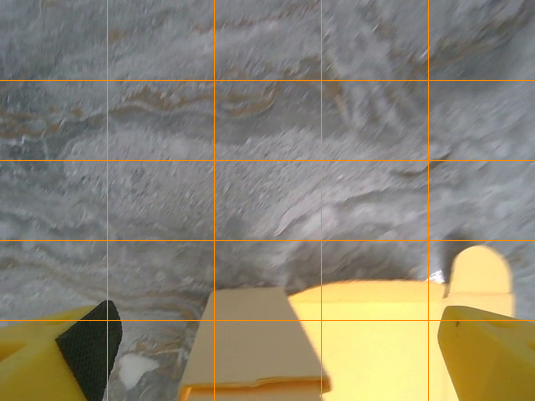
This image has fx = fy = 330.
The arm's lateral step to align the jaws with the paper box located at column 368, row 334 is 5.6 cm to the right.
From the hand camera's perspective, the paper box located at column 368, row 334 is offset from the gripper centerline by 8.5 cm down.
